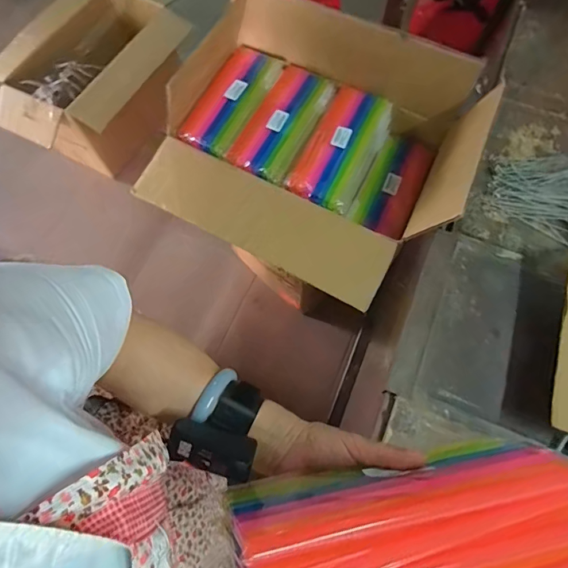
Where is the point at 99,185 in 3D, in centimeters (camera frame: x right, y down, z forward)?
(-68.6, -36.6, 143.7)

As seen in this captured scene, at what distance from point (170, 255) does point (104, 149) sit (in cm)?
45.4

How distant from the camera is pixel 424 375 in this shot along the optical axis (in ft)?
1.868

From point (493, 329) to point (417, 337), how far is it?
0.381 feet

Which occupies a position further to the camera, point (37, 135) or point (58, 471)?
point (37, 135)

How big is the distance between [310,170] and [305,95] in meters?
0.187

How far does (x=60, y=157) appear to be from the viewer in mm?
1437

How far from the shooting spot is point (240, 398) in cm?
35.1

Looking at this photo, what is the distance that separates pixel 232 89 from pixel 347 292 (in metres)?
0.502

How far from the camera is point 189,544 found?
38.2 centimetres

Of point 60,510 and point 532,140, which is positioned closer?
point 60,510

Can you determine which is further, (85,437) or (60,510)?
(85,437)

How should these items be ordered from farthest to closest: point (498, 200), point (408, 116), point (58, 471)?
point (408, 116)
point (498, 200)
point (58, 471)

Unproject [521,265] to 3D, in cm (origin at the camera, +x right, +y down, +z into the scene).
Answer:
(38.1, -3.1, 63.0)

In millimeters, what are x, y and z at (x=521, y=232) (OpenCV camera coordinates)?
(393, -86, 649)

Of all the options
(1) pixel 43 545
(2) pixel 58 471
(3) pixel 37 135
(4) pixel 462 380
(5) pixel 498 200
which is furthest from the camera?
(3) pixel 37 135

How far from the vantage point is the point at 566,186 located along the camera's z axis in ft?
2.150

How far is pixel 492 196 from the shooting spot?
2.184 ft

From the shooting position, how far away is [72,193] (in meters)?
1.428

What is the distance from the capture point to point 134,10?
4.669ft

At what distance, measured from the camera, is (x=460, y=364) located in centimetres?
57.6

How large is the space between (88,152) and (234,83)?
2.680 feet

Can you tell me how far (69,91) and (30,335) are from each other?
54.90 inches
